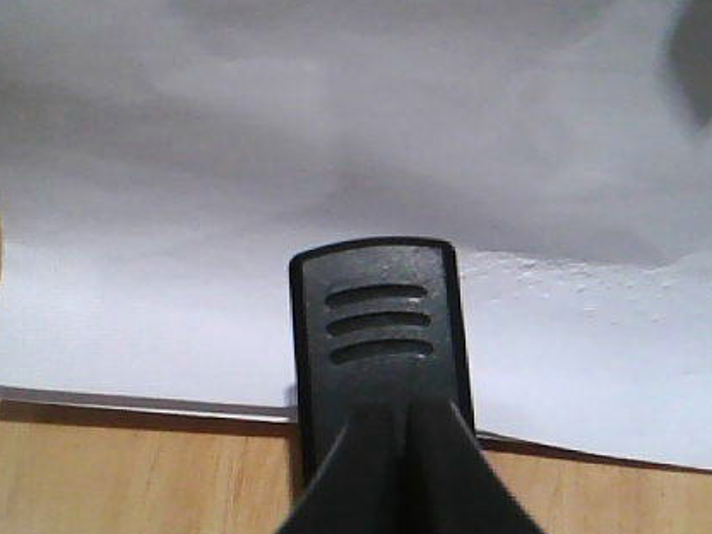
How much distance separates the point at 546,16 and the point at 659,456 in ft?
0.38

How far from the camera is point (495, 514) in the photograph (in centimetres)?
8.6

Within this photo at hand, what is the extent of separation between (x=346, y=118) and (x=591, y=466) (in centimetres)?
11.2

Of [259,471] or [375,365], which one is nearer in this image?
[375,365]

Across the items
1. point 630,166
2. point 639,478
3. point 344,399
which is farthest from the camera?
point 630,166

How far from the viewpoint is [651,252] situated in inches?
9.33

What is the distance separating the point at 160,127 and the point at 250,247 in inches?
1.62

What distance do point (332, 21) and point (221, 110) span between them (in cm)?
4.0

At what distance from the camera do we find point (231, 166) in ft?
0.80

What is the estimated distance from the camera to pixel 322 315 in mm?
141

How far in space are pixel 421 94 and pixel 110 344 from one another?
0.11 metres

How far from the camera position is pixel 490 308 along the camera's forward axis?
0.24 metres

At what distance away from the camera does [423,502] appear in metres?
0.09

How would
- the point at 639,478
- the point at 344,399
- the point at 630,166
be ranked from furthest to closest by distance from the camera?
the point at 630,166, the point at 639,478, the point at 344,399

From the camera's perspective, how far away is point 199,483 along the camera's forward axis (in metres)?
0.22

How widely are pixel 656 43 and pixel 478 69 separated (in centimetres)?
4.6

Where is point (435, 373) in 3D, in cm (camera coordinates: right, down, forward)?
(1.3, 1.8, 13.9)

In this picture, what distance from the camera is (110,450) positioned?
22.4 centimetres

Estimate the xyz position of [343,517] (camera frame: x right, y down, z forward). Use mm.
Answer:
(-1, 25, 86)

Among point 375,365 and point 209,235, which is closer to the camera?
point 375,365

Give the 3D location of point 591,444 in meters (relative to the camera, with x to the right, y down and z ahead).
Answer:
(0.060, 0.045, 0.216)

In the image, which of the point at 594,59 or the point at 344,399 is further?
the point at 594,59

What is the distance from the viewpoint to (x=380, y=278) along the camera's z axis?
0.14 m
